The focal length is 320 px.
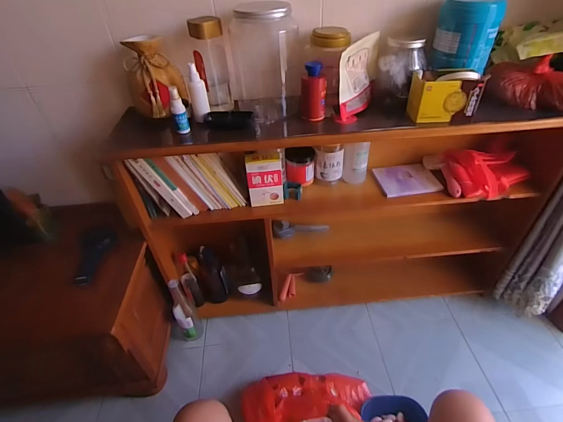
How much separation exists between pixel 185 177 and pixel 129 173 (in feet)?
0.43

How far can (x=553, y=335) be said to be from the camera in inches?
42.30

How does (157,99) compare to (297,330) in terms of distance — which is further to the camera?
(297,330)

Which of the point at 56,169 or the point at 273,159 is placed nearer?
the point at 273,159

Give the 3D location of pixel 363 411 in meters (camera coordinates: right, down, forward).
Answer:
(0.228, 0.556, 0.888)

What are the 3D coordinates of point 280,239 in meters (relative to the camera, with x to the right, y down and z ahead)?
(-0.005, 0.102, 1.150)

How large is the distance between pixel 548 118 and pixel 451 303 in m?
0.73

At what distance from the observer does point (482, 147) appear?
0.96 meters

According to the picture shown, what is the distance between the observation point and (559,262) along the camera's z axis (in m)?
0.94

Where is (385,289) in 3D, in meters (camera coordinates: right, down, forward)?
(0.403, 0.304, 1.234)

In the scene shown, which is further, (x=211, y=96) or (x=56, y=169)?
(x=56, y=169)

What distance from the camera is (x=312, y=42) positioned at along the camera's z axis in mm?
751

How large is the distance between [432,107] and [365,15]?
29.0 centimetres

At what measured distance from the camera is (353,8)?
76.9 cm

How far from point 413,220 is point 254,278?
0.61m

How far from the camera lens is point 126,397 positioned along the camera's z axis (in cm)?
104.4

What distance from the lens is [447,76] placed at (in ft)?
2.27

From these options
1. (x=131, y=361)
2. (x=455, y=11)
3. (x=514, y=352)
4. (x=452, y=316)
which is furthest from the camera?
(x=452, y=316)

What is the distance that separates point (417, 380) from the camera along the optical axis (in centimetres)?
102.4

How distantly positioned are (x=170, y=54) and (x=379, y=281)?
1.02 meters

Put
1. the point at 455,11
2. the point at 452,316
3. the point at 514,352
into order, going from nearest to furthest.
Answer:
the point at 455,11 → the point at 514,352 → the point at 452,316

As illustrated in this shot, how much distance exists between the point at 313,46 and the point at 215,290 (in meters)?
0.86

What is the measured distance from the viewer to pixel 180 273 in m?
1.14
